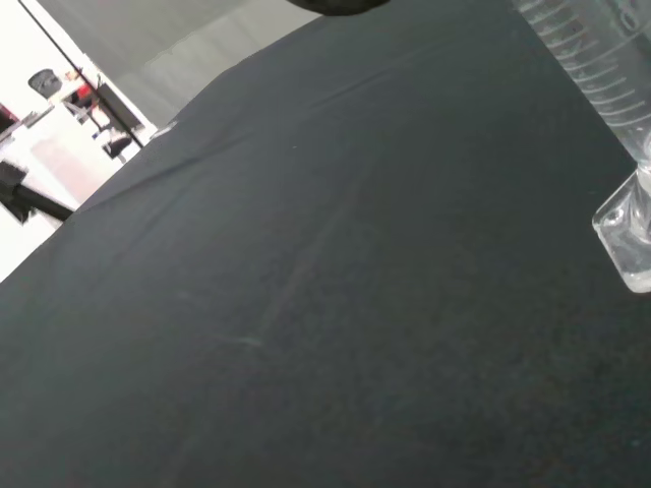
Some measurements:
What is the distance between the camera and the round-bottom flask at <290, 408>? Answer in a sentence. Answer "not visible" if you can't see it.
not visible

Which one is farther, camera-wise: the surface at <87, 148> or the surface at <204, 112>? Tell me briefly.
The surface at <87, 148>.

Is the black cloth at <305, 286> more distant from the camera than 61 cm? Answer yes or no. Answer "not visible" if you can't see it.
No

